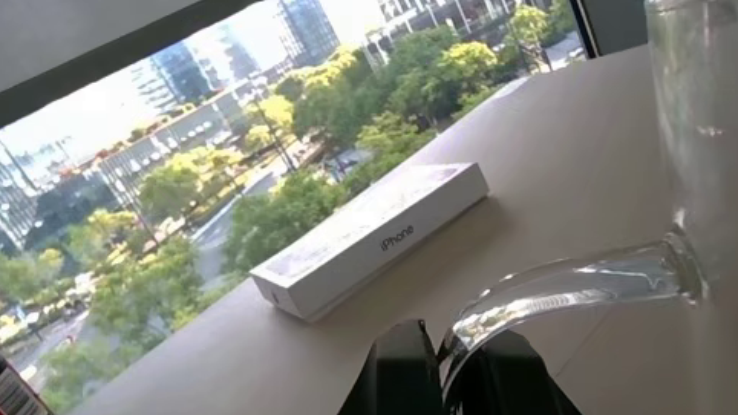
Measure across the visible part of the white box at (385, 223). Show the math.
Real span: about 18.4 cm
Edges: (272, 303), (470, 164)
Span in pixels = sqrt((470 - 272)^2 + (303 - 164)^2) = 242 px
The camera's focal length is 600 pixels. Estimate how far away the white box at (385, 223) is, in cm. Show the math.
Distance = focal length * real span / span in pixels = 600 * 18.4 / 242 = 45.6 cm
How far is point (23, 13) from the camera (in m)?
0.504
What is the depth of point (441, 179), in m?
0.460
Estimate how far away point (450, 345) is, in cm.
8.9
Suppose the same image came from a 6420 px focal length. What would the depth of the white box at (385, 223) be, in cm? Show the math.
Distance = focal length * real span / span in pixels = 6420 * 18.4 / 242 = 488.1 cm
